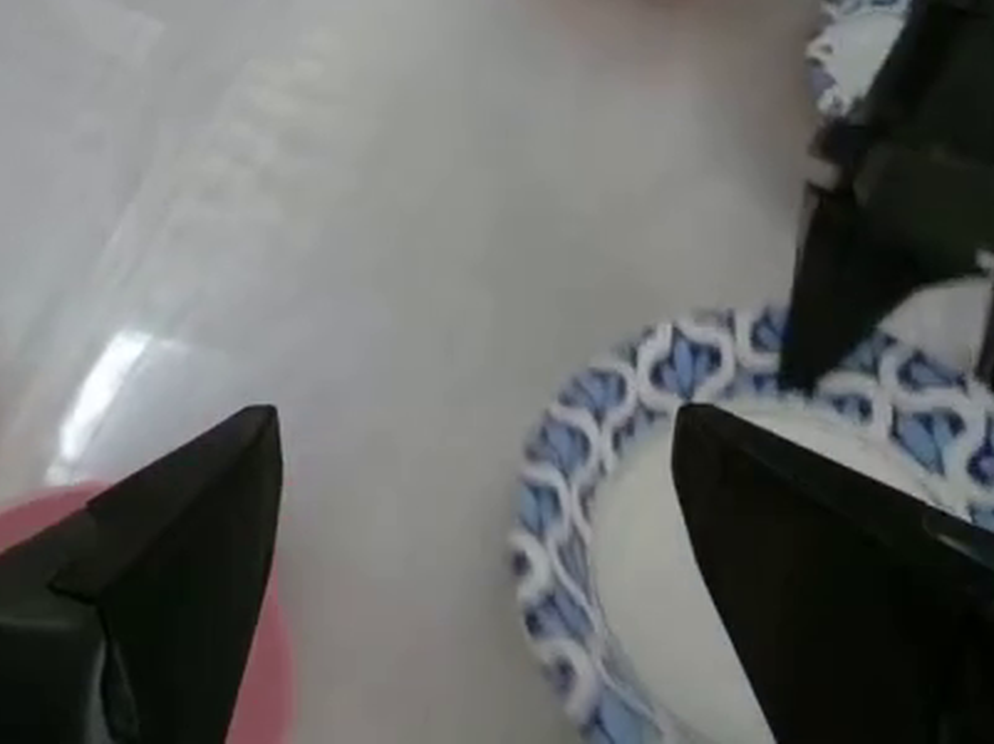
### Which vertical direction in the image leads the gripper toward the pink bowl seen at 261,695?
down

### Is the pink bowl seen at 261,695 to be moved right or left in the image to line up with the gripper, which stays still?
right

### i'm wondering: would 100 millimetres forward leave the fingertips short of the pink bowl seen at 261,695? (yes/no)
yes

